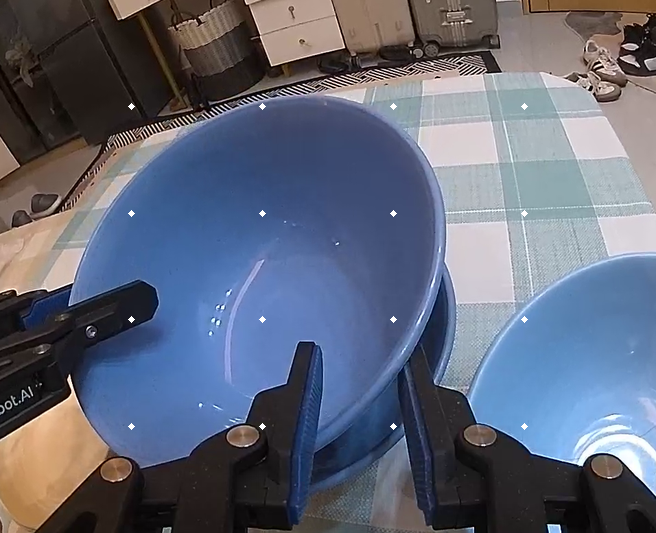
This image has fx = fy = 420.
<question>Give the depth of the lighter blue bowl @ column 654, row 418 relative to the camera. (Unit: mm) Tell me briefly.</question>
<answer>Looks like 177 mm.</answer>
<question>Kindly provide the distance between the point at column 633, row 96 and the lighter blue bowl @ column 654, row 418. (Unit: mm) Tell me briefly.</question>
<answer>Around 1540 mm.</answer>
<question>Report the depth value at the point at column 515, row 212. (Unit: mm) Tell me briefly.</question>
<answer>Its depth is about 338 mm.</answer>
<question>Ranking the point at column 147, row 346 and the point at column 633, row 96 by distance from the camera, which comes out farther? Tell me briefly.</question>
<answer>The point at column 633, row 96 is the farther one.</answer>
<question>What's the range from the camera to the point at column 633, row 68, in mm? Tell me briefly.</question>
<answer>I'd estimate 1227 mm.</answer>
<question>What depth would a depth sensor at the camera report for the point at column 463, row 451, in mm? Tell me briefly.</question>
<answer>72 mm.</answer>
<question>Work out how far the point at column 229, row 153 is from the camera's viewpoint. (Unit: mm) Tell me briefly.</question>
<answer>It's 219 mm away.</answer>
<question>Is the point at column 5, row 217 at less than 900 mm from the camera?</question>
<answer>nope</answer>
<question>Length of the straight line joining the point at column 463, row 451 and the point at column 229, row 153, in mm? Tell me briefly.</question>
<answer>I get 193 mm.</answer>
